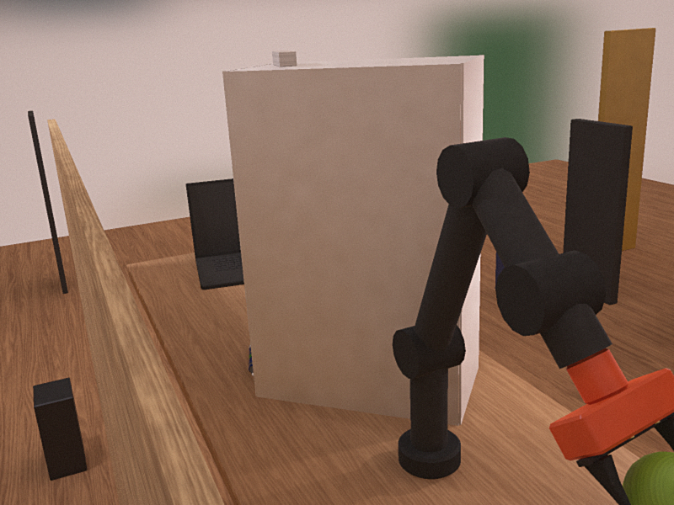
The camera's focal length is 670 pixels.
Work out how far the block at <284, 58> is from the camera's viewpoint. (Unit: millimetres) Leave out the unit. 1071
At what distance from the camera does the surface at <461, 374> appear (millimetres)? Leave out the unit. 1070
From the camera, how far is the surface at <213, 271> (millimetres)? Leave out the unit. 1833
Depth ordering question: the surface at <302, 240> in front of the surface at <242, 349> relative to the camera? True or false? true
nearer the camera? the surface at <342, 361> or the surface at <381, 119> surface at <381, 119>
